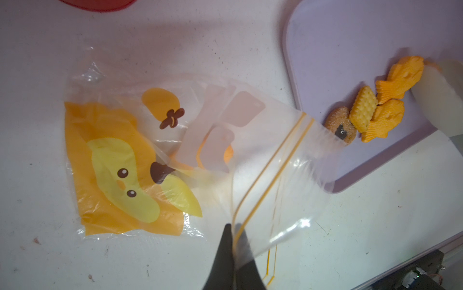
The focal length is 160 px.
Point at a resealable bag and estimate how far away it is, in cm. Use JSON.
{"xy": [140, 161], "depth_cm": 13.9}
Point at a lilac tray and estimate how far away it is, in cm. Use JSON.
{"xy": [338, 50], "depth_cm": 18.8}
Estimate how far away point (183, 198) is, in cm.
15.7
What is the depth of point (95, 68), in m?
0.133
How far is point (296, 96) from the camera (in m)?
0.183
